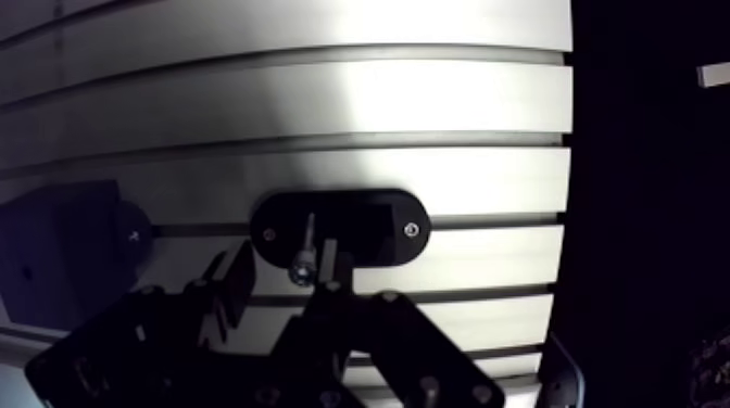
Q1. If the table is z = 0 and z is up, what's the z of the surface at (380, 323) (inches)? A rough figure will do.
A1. 5 inches

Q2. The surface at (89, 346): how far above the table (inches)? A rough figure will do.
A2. 6 inches

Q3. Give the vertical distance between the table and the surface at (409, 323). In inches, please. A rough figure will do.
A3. 5 inches

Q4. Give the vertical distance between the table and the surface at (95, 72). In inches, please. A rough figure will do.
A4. 0 inches

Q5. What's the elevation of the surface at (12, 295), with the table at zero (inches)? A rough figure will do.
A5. 3 inches

